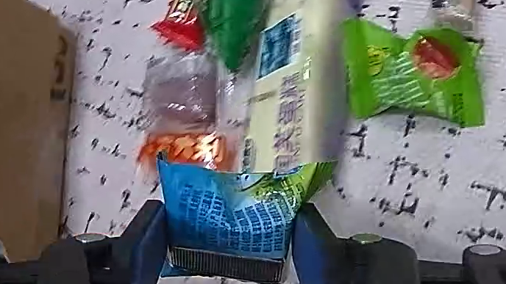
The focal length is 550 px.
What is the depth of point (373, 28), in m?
0.224
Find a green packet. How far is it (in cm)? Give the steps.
Pixel: (429, 70)
Opposite edges: (410, 110), (416, 30)
Apparent size = sqrt((416 - 410)^2 + (110 - 30)^2) = 80 px
Physical size: about 3.3 cm
Distance from the camera = focal length * physical size / apparent size = 550 * 3.3 / 80 = 22.7 cm
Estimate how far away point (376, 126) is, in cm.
23.6
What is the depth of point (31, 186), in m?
0.305
